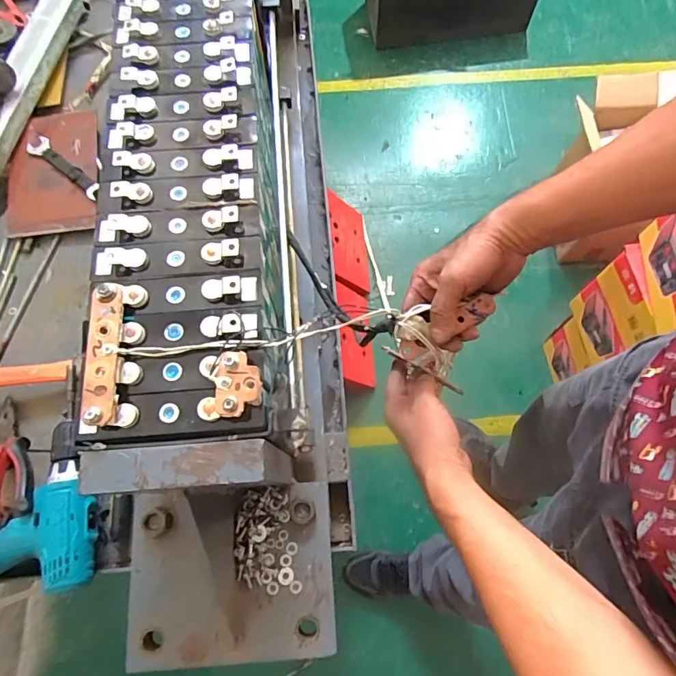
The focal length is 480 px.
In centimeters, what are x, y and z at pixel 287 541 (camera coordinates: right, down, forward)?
(-5.1, 20.7, 48.2)

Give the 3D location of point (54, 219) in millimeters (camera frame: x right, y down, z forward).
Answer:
(-421, -176, 706)

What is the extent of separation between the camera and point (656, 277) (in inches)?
34.01

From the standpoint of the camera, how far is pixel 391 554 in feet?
3.723

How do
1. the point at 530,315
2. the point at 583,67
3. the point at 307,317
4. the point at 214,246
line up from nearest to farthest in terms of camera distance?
the point at 214,246 < the point at 307,317 < the point at 530,315 < the point at 583,67

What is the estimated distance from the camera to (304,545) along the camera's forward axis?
483 millimetres

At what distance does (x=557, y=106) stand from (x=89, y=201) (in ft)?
5.209

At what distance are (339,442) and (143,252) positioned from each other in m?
0.324

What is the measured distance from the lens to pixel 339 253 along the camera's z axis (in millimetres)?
1369

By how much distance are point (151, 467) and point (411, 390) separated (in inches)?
11.53

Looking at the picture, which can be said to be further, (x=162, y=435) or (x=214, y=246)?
(x=214, y=246)

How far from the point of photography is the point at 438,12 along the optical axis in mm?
1605

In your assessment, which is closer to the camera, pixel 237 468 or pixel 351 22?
pixel 237 468

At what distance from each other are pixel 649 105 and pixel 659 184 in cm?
117.0

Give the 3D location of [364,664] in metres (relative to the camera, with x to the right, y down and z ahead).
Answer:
(0.064, 0.774, 1.129)

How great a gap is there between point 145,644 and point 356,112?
162.1cm

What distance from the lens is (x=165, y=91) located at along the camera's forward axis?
1.425ft

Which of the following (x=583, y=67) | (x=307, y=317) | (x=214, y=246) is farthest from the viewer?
(x=583, y=67)

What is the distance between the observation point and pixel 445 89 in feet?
5.550

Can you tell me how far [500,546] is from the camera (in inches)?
14.41

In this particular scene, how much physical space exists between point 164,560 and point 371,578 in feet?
2.459

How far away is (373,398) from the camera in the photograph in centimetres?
130.5

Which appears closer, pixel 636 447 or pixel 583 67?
pixel 636 447
